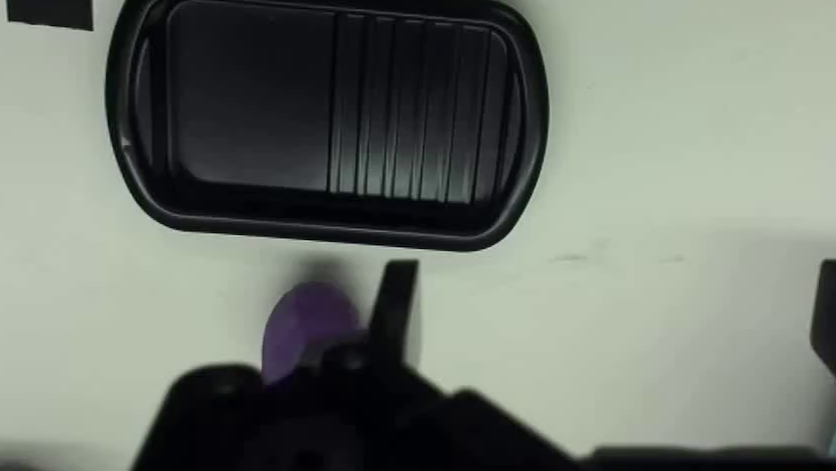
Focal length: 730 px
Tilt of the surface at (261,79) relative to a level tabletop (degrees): 0
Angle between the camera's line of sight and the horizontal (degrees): 69
